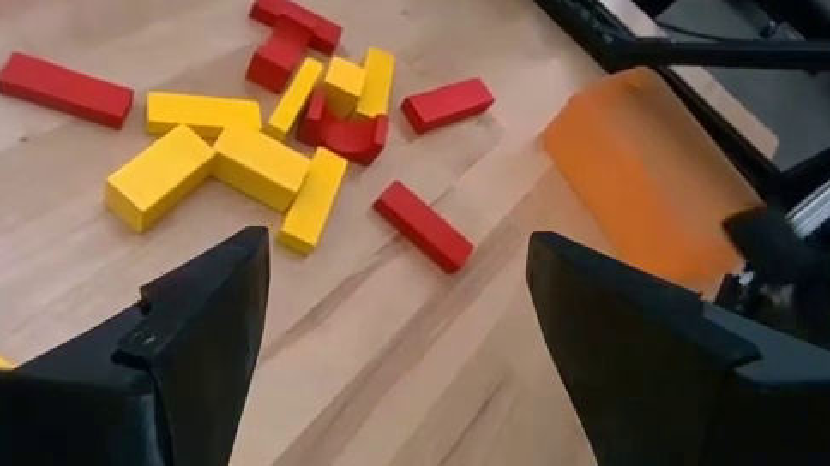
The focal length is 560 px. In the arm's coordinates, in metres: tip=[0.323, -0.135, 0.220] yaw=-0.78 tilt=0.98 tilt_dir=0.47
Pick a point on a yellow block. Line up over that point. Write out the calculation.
Yellow block: at (153, 182)
Going straight down, the gripper lands at: (184, 414)
Gap right in the image ~ -0.039 m
Gap up in the image ~ 0.119 m
Image right, in the arm's axes = (cos(yaw), sin(yaw)) = (cos(-0.78), sin(-0.78)) = (0.711, -0.703)
Image up, in the arm's axes = (-sin(yaw), cos(yaw)) = (0.703, 0.711)
Move = gap right * image right + gap up * image up = -0.039 * (0.711, -0.703) + 0.119 * (0.703, 0.711) = (0.056, 0.112) m
New position = tip + move = (0.323, -0.135) + (0.056, 0.112) = (0.379, -0.023) m
Distance to move = sqrt(0.056**2 + 0.112**2) = 0.125 m
Lined up to begin with (within 0.02 m)? 0.125 >= 0.02, so no
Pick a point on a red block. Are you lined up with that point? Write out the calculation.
Red block: at (38, 81)
Going straight down, the gripper lands at: (184, 414)
Gap right in the image ~ -0.116 m
Gap up in the image ~ 0.182 m
Image right, in the arm's axes = (cos(yaw), sin(yaw)) = (cos(-0.78), sin(-0.78)) = (0.711, -0.703)
Image up, in the arm's axes = (-sin(yaw), cos(yaw)) = (0.703, 0.711)
Move = gap right * image right + gap up * image up = -0.116 * (0.711, -0.703) + 0.182 * (0.703, 0.711) = (0.045, 0.211) m
New position = tip + move = (0.323, -0.135) + (0.045, 0.211) = (0.368, 0.076) m
Distance to move = sqrt(0.045**2 + 0.211**2) = 0.216 m
Lined up (within 0.02 m)? 0.216 >= 0.02, so no
